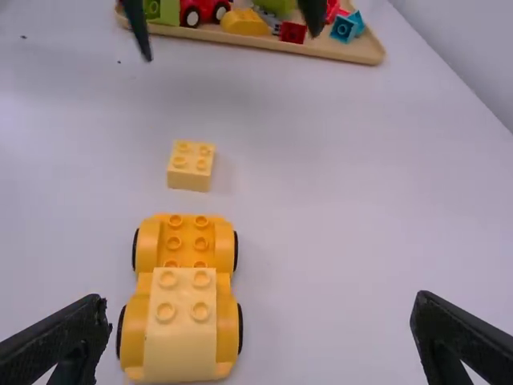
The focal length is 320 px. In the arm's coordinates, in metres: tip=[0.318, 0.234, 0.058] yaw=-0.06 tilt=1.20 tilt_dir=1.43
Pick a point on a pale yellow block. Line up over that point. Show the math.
Pale yellow block: at (180, 330)
Going straight down, the gripper lands at: (229, 373)
Offset right in the picture ≈ -0.025 m
Offset up in the picture ≈ 0.013 m
Picture right, in the arm's axes = (cos(yaw), sin(yaw)) = (cos(-0.06), sin(-0.06)) = (0.998, -0.060)
Picture up, in the arm's axes = (-sin(yaw), cos(yaw)) = (0.060, 0.998)
Move = offset right × picture right + offset up × picture up = -0.025 × (0.998, -0.060) + 0.013 × (0.060, 0.998) = (-0.024, 0.014) m
Target = tip + move = (0.318, 0.234) + (-0.024, 0.014) = (0.294, 0.248) m
Length of the move = √((-0.024)² + 0.014²) = 0.028 m
Lined up already (within 0.02 m)? 0.028 ≥ 0.02, so no
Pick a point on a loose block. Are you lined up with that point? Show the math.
Loose block: at (191, 165)
Going straight down, the gripper lands at: (229, 373)
Offset right in the picture ≈ -0.037 m
Offset up in the picture ≈ 0.137 m
Picture right, in the arm's axes = (cos(yaw), sin(yaw)) = (cos(-0.06), sin(-0.06)) = (0.998, -0.060)
Picture up, in the arm's axes = (-sin(yaw), cos(yaw)) = (0.060, 0.998)
Move = offset right × picture right + offset up × picture up = -0.037 × (0.998, -0.060) + 0.137 × (0.060, 0.998) = (-0.029, 0.139) m
Target = tip + move = (0.318, 0.234) + (-0.029, 0.139) = (0.289, 0.373) m
Length of the move = √((-0.029)² + 0.139²) = 0.142 m
Lined up (within 0.02 m)? 0.142 ≥ 0.02, so no
